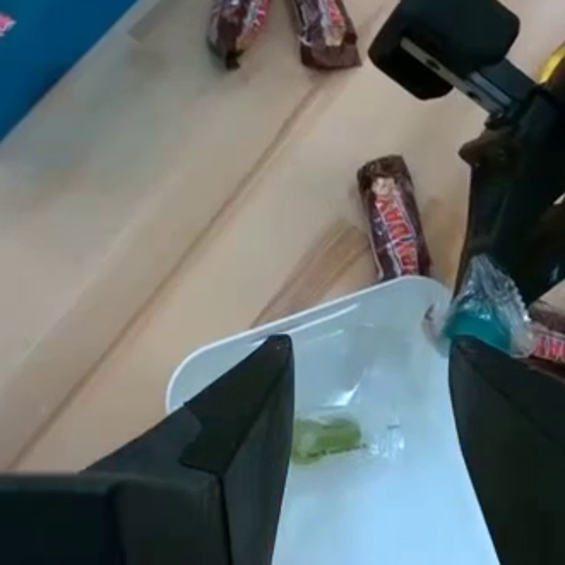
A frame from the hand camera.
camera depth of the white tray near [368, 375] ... 0.315 m.
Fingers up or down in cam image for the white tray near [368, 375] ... Down.
